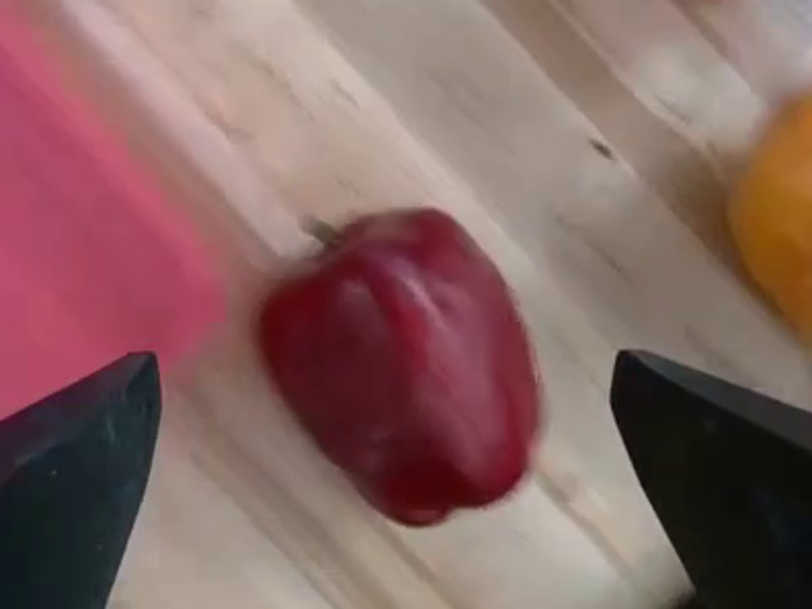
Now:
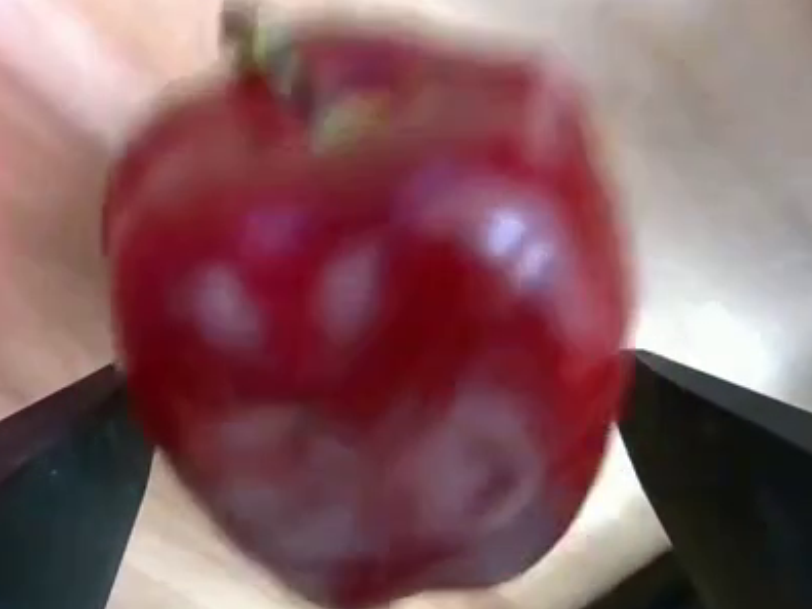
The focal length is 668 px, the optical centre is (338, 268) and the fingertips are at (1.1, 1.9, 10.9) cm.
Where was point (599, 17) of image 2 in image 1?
[557, 221]
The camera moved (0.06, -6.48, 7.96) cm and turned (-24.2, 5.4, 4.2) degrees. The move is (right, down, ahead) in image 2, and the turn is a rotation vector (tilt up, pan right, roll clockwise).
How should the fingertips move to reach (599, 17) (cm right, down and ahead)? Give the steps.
In image 1: (557, 221)
Lens distortion: small
Without the rotation = (557, 221) rotated by (24.2, -5.4, -4.2) degrees = (497, -101)
Disparity in y = -101 - 17 = -118 px
Pixels from centre = -101 - 268 = -369 px
Depth = (focal length · move down - pixels from centre · move ahead) / disparity = (668 · (-6.48) - (-369) · 7.96) / (-118) = (-4328.64 - (-2937.24)) / (-118) = -1391.4 / (-118) = 11.8 cm
Right of the camera = (x - centre x) · depth / focal length = (599 - 338) · 11.8 / 668 = 4.6 cm
Down from the camera = (y - centre y) · depth / focal length = (17 - 268) · 11.8 / 668 = -4.4 cm
Offset = (right, down, depth) - fingertips = (4.6, -4.4, 11.8) - (1.1, 1.9, 10.9) = (3.5, -6.3, 0.9) cm
Between the fingers? no
